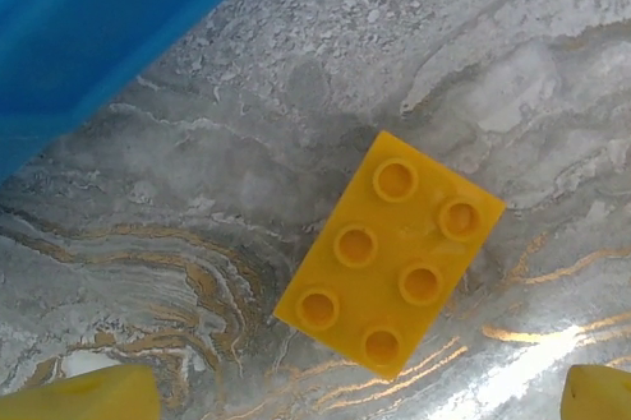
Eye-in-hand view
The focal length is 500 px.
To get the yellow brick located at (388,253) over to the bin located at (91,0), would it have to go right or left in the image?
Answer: left
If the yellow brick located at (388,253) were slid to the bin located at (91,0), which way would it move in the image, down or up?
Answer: up
